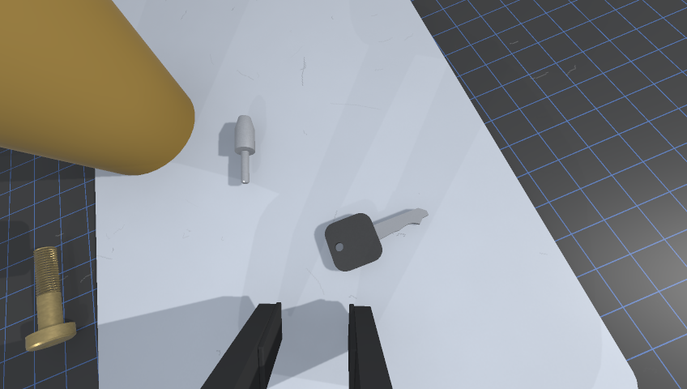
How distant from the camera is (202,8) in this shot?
17.5 centimetres

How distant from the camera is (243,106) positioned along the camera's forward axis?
14.7cm

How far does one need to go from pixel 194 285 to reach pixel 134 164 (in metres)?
0.070

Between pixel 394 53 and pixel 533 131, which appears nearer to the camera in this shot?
pixel 533 131

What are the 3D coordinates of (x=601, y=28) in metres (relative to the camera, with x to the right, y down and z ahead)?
(0.143, -0.092, 0.138)

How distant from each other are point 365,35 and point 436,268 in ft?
0.456

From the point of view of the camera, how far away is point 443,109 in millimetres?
132

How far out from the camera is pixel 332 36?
154 millimetres

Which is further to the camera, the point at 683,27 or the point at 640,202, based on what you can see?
the point at 683,27

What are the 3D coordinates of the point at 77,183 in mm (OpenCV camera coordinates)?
(-157, -6, 148)

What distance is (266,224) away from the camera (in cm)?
12.5

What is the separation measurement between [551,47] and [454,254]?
0.424 feet

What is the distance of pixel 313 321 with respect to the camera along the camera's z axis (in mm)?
110

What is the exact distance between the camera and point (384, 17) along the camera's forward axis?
0.506ft

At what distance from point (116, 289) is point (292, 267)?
9.0 centimetres

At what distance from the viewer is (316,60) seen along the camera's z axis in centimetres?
15.1

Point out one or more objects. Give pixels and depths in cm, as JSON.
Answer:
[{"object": "plug", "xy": [245, 144], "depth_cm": 12.8}, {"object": "key", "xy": [364, 237], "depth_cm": 11.4}, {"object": "bolt", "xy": [49, 303], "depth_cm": 11.8}, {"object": "cup", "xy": [87, 88], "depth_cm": 8.9}]
